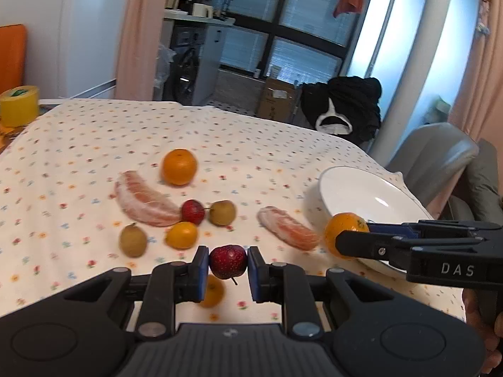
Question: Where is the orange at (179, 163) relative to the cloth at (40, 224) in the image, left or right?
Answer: right

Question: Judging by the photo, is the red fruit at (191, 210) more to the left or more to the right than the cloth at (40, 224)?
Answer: right

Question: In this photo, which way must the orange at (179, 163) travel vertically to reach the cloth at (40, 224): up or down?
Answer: down

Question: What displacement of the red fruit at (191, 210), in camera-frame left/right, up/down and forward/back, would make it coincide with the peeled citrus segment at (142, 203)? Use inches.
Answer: 1.8 left, then 0.2 up, then 0.5 back

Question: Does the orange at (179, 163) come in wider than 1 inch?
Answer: yes

